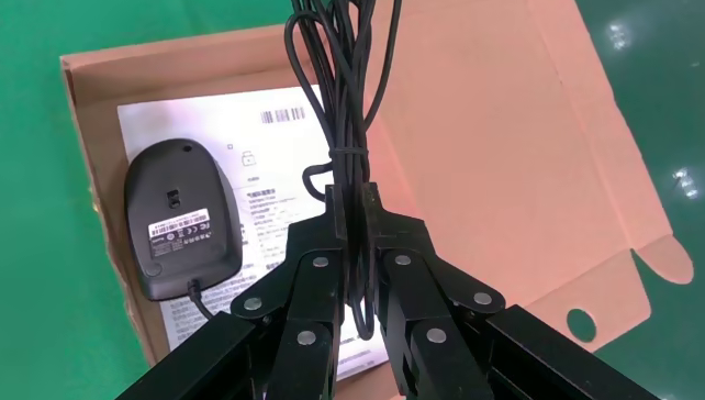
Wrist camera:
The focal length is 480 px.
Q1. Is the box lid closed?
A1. No, it's open.

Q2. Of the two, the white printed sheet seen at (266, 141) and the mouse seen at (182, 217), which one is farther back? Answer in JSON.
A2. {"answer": "white printed sheet"}

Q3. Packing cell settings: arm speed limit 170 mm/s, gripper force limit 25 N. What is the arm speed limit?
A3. The arm speed limit is 170 mm/s.

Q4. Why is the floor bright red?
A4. It isn't red; it's green.

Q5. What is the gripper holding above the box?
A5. A bundle of black cable

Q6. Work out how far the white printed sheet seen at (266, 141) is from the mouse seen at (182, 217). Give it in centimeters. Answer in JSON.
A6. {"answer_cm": 9.8}

